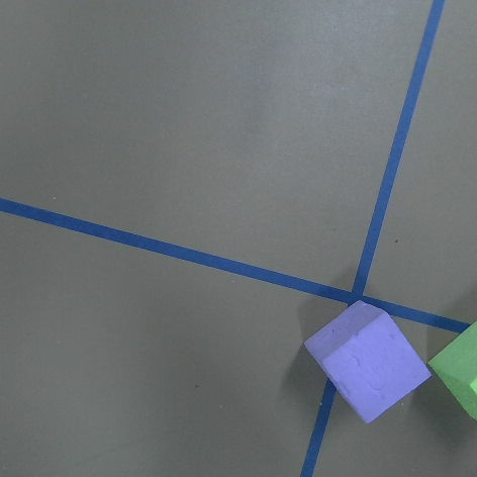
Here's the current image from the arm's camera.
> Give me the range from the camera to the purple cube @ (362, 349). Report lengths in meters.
0.335 m
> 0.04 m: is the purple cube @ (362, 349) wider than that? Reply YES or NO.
YES
